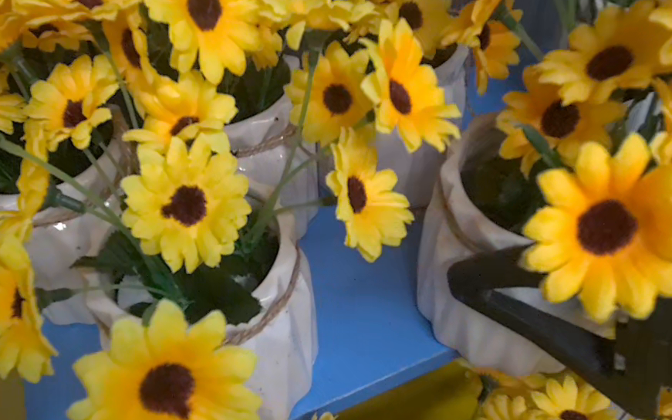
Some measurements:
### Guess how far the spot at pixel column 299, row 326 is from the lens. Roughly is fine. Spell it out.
Twenty centimetres

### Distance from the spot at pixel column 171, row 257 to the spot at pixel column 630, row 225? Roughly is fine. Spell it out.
Twelve centimetres

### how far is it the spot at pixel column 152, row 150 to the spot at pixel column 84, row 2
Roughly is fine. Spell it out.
Four centimetres

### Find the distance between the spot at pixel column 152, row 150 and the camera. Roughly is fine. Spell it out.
Fifteen centimetres

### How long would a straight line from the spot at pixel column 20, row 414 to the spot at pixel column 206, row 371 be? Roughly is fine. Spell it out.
Seventeen centimetres

